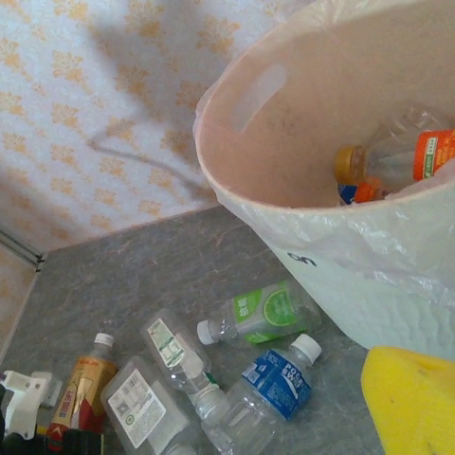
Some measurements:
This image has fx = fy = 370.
**How far in the gripper's pointing direction does the bin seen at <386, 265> lie beyond the fingertips?
A) 18 cm
B) 10 cm**
B)

**Suppose you drive the end effector forward by 40 cm. Would you still come up short of the orange-label bottle seen at <443, 146>?
A) No
B) Yes**
A)

